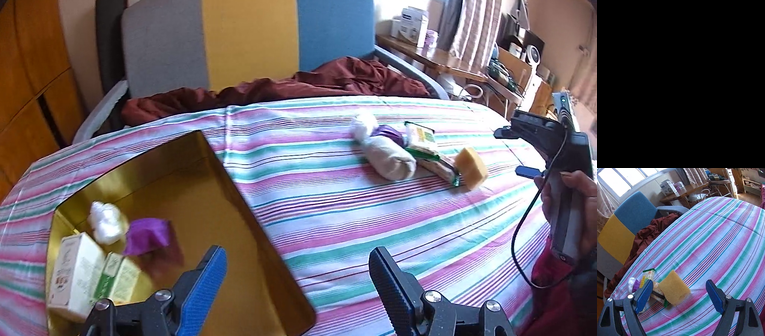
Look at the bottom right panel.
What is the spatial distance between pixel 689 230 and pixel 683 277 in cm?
18.1

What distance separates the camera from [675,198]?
26.40 inches

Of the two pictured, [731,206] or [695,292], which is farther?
[731,206]

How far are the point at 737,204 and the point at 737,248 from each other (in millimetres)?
287

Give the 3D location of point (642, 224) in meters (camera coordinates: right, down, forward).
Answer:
(-0.403, -0.300, 0.746)

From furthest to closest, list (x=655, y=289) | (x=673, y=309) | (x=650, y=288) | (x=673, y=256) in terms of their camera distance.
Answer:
1. (x=673, y=256)
2. (x=655, y=289)
3. (x=673, y=309)
4. (x=650, y=288)

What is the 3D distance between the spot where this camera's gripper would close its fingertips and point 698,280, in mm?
78

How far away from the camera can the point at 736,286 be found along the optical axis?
13.1 cm

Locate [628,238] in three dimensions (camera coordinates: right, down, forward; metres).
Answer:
(-0.570, -0.154, 0.718)

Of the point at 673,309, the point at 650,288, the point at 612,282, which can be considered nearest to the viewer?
the point at 650,288

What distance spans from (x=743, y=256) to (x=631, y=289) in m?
0.382

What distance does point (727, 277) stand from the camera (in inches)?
6.08

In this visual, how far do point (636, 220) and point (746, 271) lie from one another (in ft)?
3.007

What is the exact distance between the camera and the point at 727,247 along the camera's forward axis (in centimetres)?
19.6

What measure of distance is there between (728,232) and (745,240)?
0.061 m

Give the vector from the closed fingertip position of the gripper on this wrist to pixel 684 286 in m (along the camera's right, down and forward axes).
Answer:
(0.008, 0.026, 0.031)

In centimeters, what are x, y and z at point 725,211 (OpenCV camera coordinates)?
(19.8, -18.4, 27.9)

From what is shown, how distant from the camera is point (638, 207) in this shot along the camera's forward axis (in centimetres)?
65.7

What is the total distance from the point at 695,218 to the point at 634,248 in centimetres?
43.0

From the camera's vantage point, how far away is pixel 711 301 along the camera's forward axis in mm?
141

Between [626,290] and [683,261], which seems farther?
[626,290]

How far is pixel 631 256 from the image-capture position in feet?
1.683

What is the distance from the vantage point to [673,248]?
0.288 meters

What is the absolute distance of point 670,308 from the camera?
0.170m

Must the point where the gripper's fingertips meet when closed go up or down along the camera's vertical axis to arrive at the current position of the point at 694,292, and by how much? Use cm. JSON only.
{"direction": "down", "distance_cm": 4.9}

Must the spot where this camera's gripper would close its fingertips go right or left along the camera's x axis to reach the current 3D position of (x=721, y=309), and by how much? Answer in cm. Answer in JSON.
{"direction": "right", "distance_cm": 4.1}

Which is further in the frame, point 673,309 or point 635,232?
point 635,232
